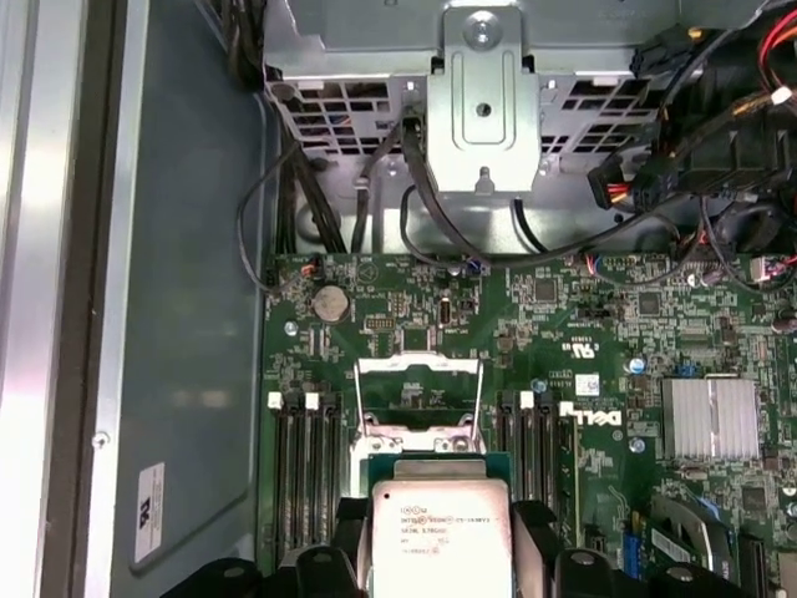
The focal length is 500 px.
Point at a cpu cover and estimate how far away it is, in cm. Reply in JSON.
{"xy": [419, 366], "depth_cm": 28.1}
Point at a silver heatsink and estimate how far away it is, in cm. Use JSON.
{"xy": [710, 419], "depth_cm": 26.1}
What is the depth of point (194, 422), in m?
0.206
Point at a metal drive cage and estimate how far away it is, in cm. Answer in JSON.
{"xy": [482, 107], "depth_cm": 21.3}
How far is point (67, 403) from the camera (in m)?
0.136
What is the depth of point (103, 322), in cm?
13.9
